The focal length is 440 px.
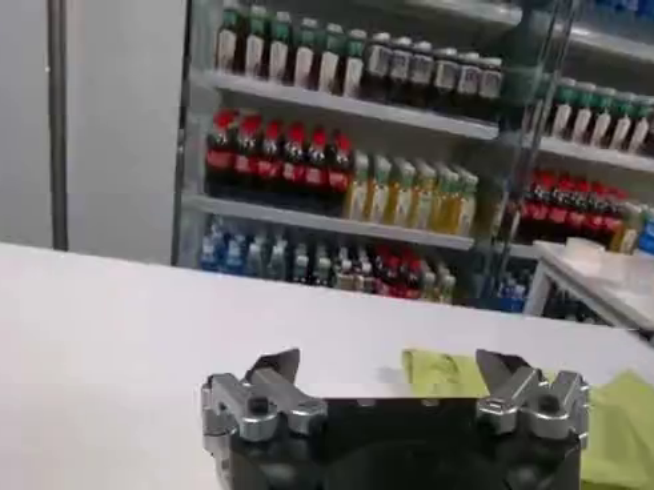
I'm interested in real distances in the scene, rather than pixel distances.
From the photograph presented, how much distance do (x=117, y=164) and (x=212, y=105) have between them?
0.715m

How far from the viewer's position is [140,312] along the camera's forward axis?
0.533 m

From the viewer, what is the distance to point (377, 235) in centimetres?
134.5

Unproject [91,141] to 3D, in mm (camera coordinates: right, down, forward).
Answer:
(-958, -422, 1864)

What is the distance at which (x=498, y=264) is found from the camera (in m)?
1.321

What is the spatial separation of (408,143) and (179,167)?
0.830 metres

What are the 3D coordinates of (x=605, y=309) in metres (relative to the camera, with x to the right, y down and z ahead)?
(0.630, 0.146, 0.943)

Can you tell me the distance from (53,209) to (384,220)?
1431 mm

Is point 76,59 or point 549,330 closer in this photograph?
point 549,330

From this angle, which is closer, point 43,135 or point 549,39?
point 549,39

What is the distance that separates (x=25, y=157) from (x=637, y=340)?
2157 mm

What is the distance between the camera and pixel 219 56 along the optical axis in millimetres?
1259

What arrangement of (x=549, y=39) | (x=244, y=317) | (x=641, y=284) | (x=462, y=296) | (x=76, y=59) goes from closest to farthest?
(x=244, y=317)
(x=641, y=284)
(x=549, y=39)
(x=462, y=296)
(x=76, y=59)

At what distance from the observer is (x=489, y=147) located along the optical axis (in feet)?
4.537

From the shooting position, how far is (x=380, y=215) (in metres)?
1.375

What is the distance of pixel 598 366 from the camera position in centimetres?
57.0

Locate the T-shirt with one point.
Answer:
(636, 429)

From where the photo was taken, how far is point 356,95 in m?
1.298
